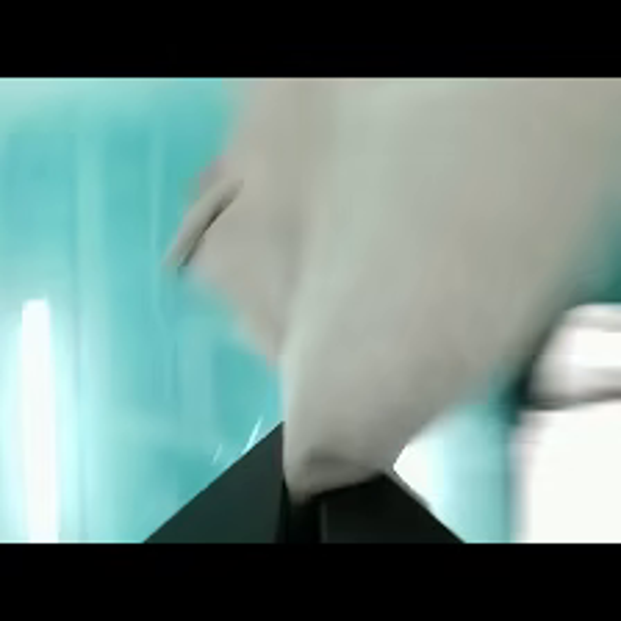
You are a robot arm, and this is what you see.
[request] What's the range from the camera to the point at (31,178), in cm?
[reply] 48
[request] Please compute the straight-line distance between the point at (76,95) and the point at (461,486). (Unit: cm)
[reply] 36
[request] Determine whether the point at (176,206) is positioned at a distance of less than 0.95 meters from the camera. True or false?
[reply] True.
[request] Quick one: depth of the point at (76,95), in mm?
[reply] 451
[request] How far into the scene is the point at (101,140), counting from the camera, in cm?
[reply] 45
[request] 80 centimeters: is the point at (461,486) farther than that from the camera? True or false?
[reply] False.
